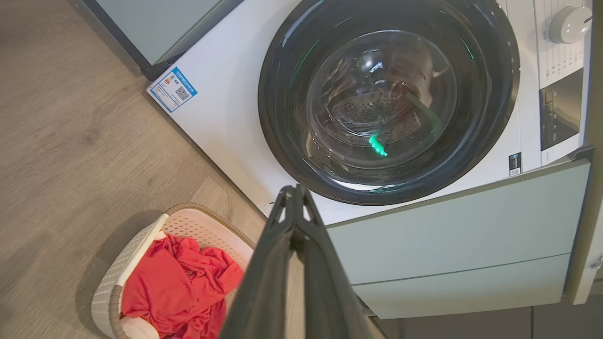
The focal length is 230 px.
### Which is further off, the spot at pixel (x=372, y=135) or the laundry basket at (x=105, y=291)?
When the spot at pixel (x=372, y=135) and the laundry basket at (x=105, y=291) are compared by camera distance, the farther is the spot at pixel (x=372, y=135).

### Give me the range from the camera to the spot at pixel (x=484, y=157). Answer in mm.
The z-distance from the camera to the spot at pixel (x=484, y=157) is 476 mm.

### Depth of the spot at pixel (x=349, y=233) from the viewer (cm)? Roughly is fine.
Relative to the camera, the spot at pixel (x=349, y=233) sits at a depth of 77 cm.

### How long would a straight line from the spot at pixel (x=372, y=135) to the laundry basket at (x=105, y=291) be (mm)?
The Euclidean distance from the spot at pixel (x=372, y=135) to the laundry basket at (x=105, y=291) measures 538 mm.

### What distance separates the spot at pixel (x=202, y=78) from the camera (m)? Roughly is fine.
The distance from the camera to the spot at pixel (x=202, y=78) is 0.49 m.

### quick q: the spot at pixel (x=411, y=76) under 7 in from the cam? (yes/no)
No.

